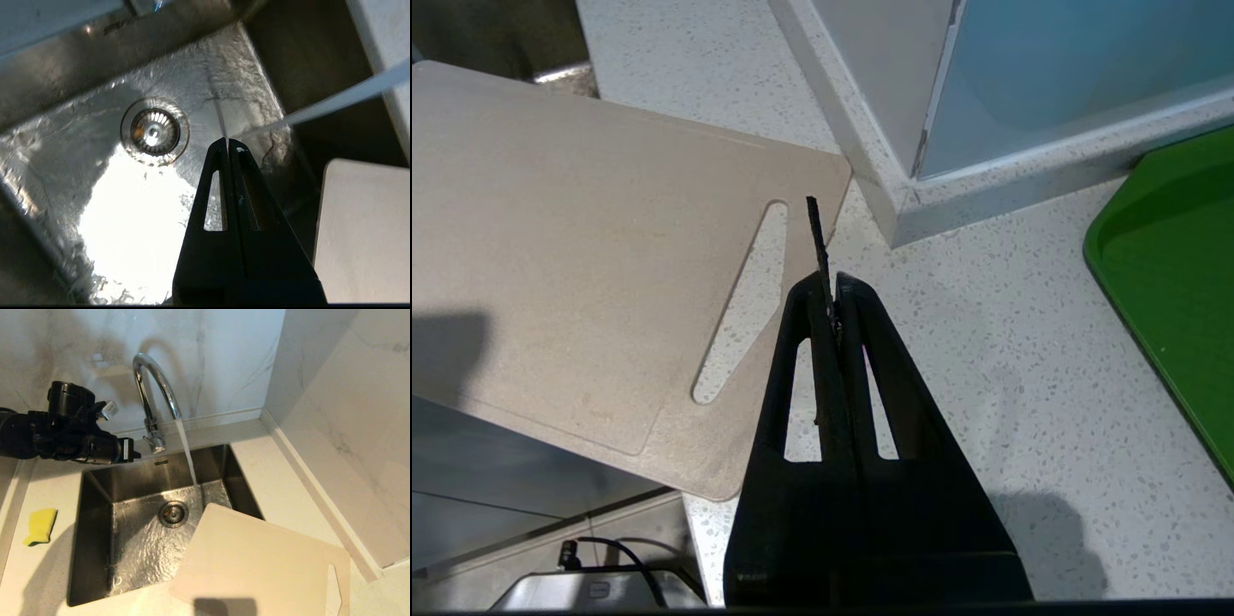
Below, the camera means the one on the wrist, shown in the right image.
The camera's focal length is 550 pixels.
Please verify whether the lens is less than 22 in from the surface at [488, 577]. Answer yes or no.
No.
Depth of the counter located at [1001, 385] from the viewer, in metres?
0.340 m.
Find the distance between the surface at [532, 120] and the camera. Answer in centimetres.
39.7 cm.
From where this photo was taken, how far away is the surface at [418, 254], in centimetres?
34.9 cm.
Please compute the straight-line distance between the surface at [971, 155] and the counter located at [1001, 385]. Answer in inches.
5.4 in.
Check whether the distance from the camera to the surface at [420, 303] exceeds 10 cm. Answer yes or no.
Yes.
